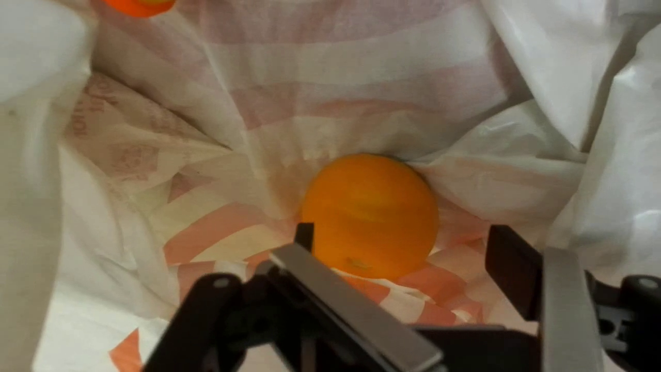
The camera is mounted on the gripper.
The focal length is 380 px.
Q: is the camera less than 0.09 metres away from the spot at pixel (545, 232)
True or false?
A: False.
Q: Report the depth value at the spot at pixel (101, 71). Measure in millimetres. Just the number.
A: 208
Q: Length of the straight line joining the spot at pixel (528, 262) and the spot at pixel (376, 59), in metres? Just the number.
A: 0.107
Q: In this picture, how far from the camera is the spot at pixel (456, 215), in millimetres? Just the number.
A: 222
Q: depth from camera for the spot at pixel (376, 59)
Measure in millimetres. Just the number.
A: 175
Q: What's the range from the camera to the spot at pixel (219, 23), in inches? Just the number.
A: 6.5
